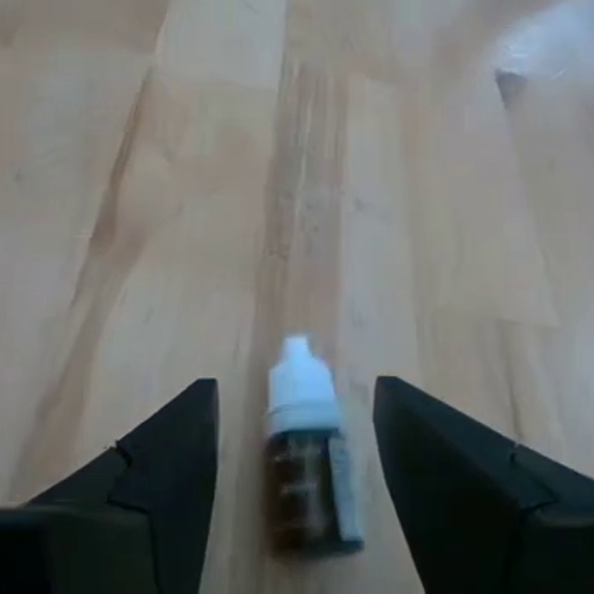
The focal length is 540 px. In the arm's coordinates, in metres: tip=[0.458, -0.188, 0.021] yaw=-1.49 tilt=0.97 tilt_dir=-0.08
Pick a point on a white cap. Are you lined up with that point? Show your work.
White cap: pixel (301, 390)
Spot straight below the gripper: (285, 406)
Gap right in the picture ~ 0.004 m
Gap up in the picture ~ 0.004 m
Picture right, in the arm's axes = (cos(yaw), sin(yaw)) = (cos(-1.49), sin(-1.49)) = (0.081, -0.997)
Picture up, in the arm's axes = (-sin(yaw), cos(yaw)) = (0.997, 0.081)
Move = gap right * picture right + gap up * picture up = 0.004 * (0.081, -0.997) + 0.004 * (0.997, 0.081) = (0.004, -0.004) m
Goal = tip + move = (0.458, -0.188) + (0.004, -0.004) = (0.462, -0.192) m
Distance to move = sqrt(0.004**2 + (-0.004)**2) = 0.006 m
Lined up (within 0.02 m)? 0.006 < 0.02, so yes
